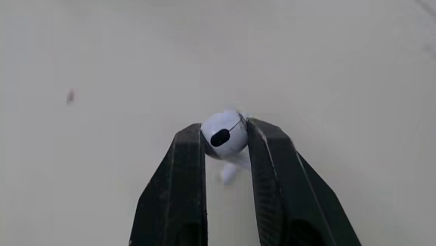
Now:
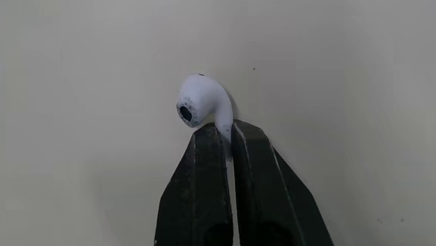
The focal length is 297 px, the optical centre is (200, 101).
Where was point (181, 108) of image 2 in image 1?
moved
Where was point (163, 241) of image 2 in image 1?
on the gripper
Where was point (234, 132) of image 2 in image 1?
on the gripper
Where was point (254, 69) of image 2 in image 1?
out of view
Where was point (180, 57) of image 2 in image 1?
out of view
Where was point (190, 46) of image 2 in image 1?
out of view
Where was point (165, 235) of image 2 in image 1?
on the gripper
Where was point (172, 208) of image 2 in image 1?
on the gripper
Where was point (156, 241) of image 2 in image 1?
on the gripper
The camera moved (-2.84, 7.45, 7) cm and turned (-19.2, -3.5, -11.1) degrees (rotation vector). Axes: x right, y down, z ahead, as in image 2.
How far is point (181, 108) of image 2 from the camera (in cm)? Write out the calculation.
In image 1: it moved, so can't triangulate
Depth ≈ 9.9 cm
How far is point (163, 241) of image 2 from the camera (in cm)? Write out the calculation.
In image 1: it moves with the camera, so can't triangulate
Depth ≈ 5.9 cm
